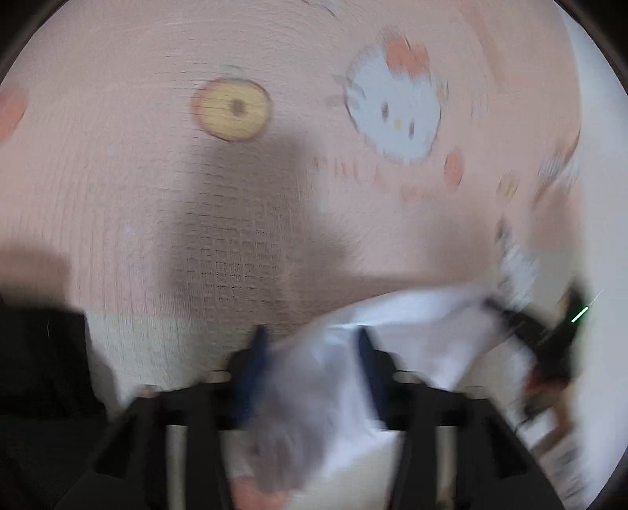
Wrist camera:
### Work out which of the surface at column 132, row 353 and the surface at column 202, row 221 is closer to the camera.
surface at column 132, row 353

### how far apart the surface at column 283, row 190 and the surface at column 324, row 110
In meters, please. Round it. Digits only.
0.10

### Guess how far the surface at column 494, row 171 is from the lens. In meters, please. Round it. Digits only.
0.37

### Estimate the distance from the camera to the surface at column 148, row 271. In meters, please. Round it. Digits only.
0.14

### Could you check if the surface at column 324, row 110 is closer to the camera than 0.1 meters? Yes or no?
no

### Tell me how far it is between the surface at column 132, row 353 and the surface at column 494, row 171. In meters, please. Round it. Digits only.
0.61

### closer one? the surface at column 283, row 190 / the surface at column 442, row 139
surface at column 283, row 190

### Estimate the distance that separates the surface at column 148, row 271 and the surface at column 442, row 139. In meters, please. Round it. Digits only.
0.39

